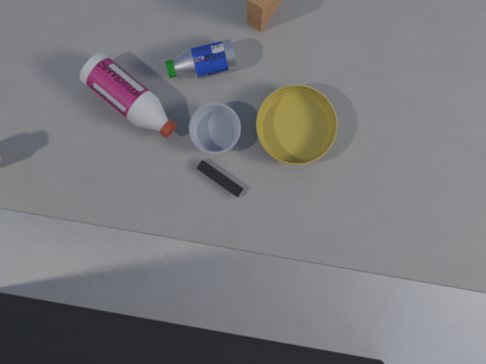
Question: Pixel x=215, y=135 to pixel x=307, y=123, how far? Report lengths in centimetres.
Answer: 16.2 cm

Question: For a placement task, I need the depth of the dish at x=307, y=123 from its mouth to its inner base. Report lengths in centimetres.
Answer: 2.9 cm

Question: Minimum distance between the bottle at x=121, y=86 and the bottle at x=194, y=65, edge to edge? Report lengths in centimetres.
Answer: 4.0 cm

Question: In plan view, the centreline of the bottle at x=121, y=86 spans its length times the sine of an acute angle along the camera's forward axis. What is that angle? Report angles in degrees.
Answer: 40 degrees

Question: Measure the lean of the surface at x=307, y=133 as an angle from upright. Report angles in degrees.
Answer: 90 degrees

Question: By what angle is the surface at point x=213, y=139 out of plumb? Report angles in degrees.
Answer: 90 degrees

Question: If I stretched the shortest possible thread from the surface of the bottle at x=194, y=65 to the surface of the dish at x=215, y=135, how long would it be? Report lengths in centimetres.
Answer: 5.3 cm

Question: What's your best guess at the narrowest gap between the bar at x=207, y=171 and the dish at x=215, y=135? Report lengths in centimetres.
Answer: 1.7 cm

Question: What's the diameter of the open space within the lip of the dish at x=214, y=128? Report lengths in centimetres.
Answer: 8.1 cm

